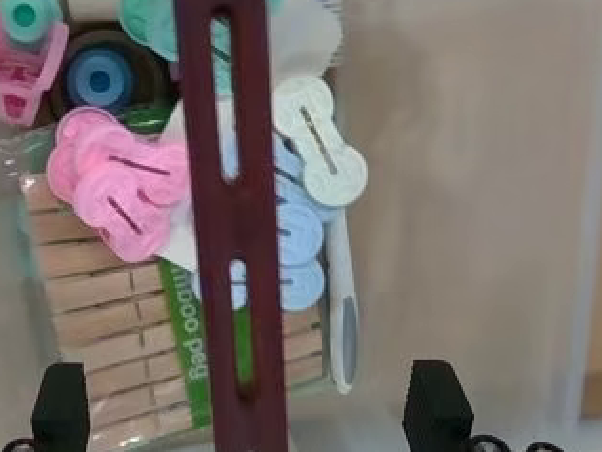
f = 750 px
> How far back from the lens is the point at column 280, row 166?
roughly 29.2 cm
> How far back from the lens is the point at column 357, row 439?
roughly 38.8 cm
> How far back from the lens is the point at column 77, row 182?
roughly 27.1 cm
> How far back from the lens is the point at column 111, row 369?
roughly 31.3 cm
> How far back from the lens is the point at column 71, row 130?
roughly 26.7 cm
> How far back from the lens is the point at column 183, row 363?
roughly 32.3 cm
